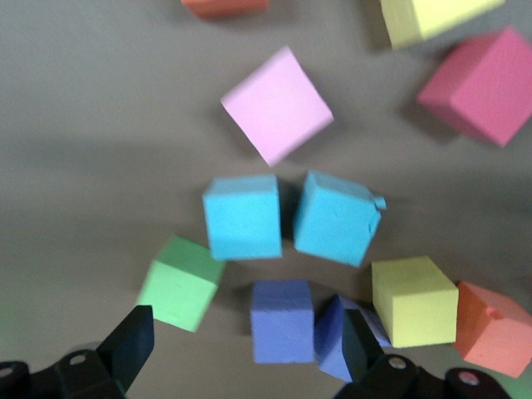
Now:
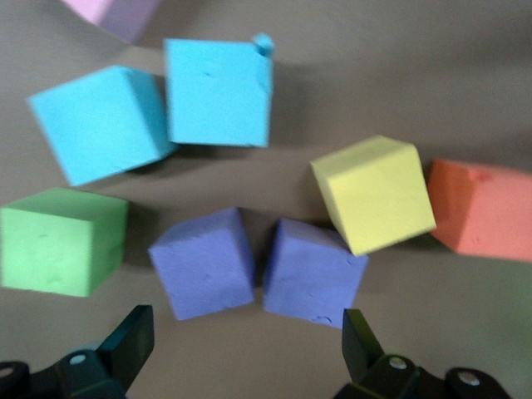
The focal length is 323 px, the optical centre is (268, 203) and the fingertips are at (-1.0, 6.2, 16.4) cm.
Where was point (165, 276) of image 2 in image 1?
[257, 331]
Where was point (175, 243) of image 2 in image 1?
[271, 311]
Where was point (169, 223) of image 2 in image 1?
[253, 279]
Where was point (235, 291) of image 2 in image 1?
[303, 352]
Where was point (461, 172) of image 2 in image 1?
[481, 304]
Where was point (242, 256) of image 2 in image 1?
[314, 328]
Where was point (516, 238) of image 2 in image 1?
[507, 361]
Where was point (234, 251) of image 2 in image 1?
[311, 326]
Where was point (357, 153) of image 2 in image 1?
[411, 270]
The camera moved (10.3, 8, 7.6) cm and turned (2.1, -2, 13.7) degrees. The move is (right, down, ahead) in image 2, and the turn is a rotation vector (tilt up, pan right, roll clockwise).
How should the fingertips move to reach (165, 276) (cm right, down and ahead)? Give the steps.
Same point in image 1: (257, 331)
Lens distortion: small
Without the rotation = (257, 331) rotated by (-2.1, 2, -13.7) degrees = (301, 343)
Parallax in x = 301 - 165 = 136 px
Pixels from centre = 301 - 268 = 33 px
Depth = (focal length · move right - pixels from centre · move ahead) / parallax = (323 · 10.3 - 33 · 7.6) / 136 = (3326.9 - 250.8) / 136 = 3076.1 / 136 = 22.6 cm
Right of the camera = (x - centre x) · depth / focal length = (165 - 268) · 22.6 / 323 = -7.2 cm
Down from the camera = (y - centre y) · depth / focal length = (276 - 203) · 22.6 / 323 = 5.1 cm
Offset = (right, down, depth) - fingertips = (-7.2, 5.1, 22.6) - (-1.0, 6.2, 16.4) = (-6.2, -1.1, 6.2) cm
Between the fingers? no
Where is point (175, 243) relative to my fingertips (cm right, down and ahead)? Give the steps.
Same point in image 1: (271, 311)
Lens distortion: small
Without the rotation = (271, 311) rotated by (-2.1, 2, -13.7) degrees = (310, 319)
Parallax in x = 310 - 175 = 135 px
Pixels from centre = 310 - 268 = 42 px
Depth = (focal length · move right - pixels from centre · move ahead) / parallax = (323 · 10.3 - 42 · 7.6) / 135 = (3326.9 - 319.2) / 135 = 3007.7 / 135 = 22.3 cm
Right of the camera = (x - centre x) · depth / focal length = (175 - 268) · 22.3 / 323 = -6.4 cm
Down from the camera = (y - centre y) · depth / focal length = (243 - 203) · 22.3 / 323 = 2.8 cm
Offset = (right, down, depth) - fingertips = (-6.4, 2.8, 22.3) - (-1.0, 6.2, 16.4) = (-5.4, -3.4, 5.9) cm
Between the fingers? no
